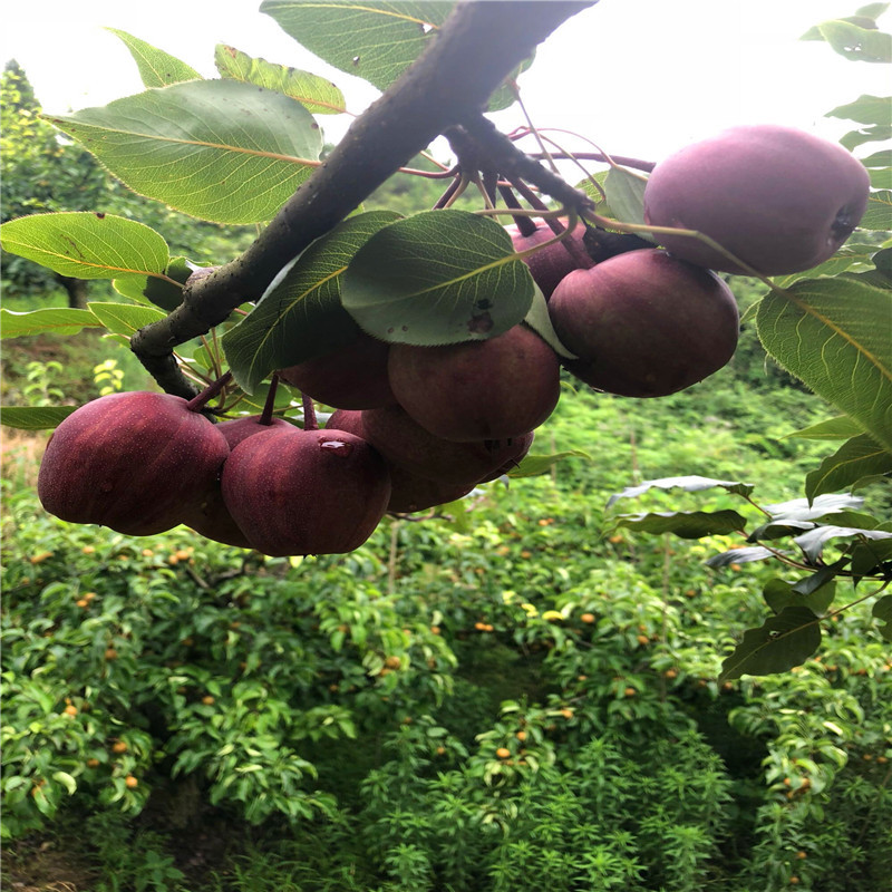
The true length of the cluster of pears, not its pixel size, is 29 cm.
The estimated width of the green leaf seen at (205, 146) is 5 cm.
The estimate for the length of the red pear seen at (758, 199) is 7 cm.
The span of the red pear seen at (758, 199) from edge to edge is 5 cm.
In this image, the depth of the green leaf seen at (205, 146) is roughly 45 cm.
